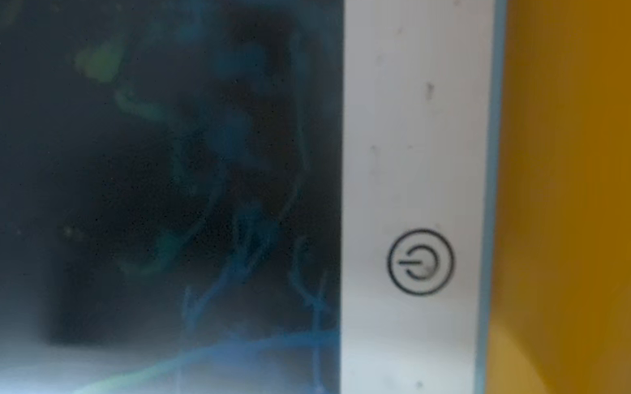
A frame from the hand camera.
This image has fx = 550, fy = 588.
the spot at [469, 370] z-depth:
11 centimetres
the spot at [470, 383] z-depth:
11 centimetres
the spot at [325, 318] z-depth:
10 centimetres
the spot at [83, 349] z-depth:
10 centimetres
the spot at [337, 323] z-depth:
10 centimetres
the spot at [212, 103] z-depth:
9 centimetres
